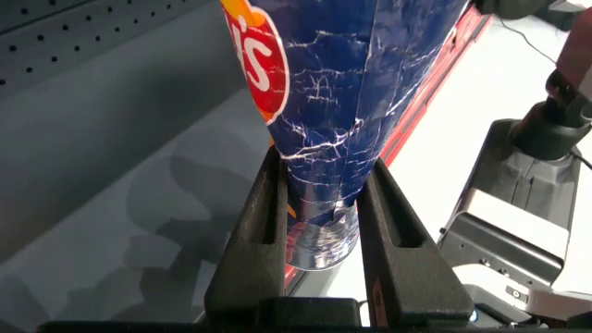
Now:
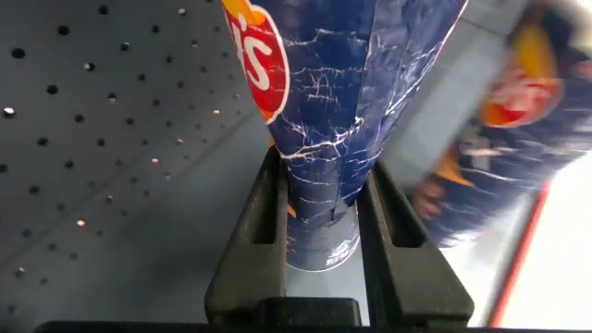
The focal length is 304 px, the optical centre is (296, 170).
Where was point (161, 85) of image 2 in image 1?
out of view
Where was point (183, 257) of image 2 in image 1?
[84, 110]
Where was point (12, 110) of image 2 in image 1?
out of view
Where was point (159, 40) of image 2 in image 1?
out of view
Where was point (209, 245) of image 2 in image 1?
[109, 104]
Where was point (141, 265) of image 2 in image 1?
[43, 111]
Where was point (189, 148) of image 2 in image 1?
[100, 29]
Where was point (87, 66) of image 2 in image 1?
out of view
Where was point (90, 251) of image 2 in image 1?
out of view
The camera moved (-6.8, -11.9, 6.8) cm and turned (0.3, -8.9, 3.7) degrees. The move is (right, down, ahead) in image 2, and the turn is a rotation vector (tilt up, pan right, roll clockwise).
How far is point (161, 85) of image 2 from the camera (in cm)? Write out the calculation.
In image 1: out of view, so can't triangulate
Estimated depth ≈ 22.9 cm
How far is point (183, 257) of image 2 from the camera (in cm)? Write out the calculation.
In image 1: (84, 110)
Lens distortion: small
Without the rotation = (84, 110) rotated by (-0.3, 8.9, -3.7) degrees = (145, 128)
Shift in y = 128 − 257 = -129 px
Pixels from centre = 128 − 170 = -42 px
Depth = (focal length × move down − pixels from centre × move ahead) / shift = (304 × (-11.9) − (-42) × 6.8) / (-129) = (-3617.6 − (-285.6)) / (-129) = -3332 / (-129) = 25.8 cm
